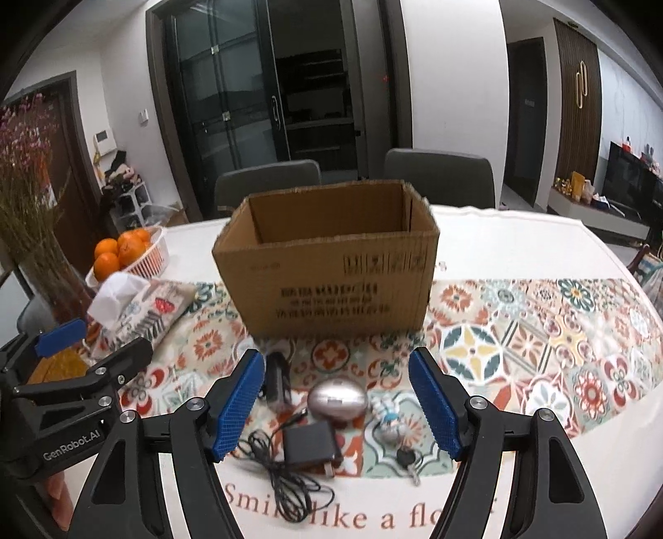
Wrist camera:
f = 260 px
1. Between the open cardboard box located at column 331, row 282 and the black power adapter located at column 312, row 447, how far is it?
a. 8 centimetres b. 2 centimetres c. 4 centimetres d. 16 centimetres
d
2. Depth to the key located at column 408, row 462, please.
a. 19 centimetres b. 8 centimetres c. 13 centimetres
a
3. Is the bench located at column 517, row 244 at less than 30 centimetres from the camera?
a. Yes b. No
b
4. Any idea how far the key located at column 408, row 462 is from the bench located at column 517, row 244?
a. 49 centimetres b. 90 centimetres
a
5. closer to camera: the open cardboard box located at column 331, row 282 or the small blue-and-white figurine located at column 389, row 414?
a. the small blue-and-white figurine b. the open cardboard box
a
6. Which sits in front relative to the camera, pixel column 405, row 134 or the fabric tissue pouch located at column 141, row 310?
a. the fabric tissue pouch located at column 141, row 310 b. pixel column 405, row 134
a
